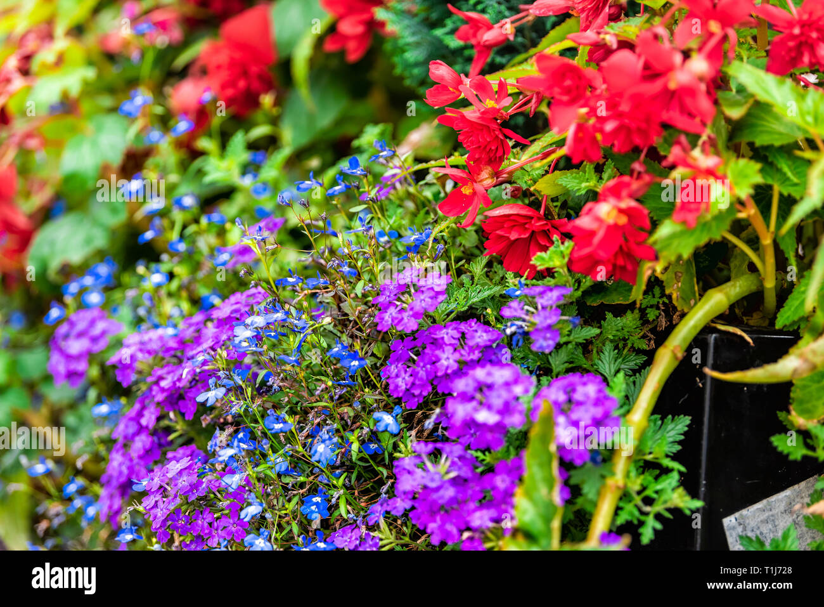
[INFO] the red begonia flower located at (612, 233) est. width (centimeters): 6
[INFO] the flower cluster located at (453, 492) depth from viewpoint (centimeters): 43
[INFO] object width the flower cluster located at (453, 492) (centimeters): 6
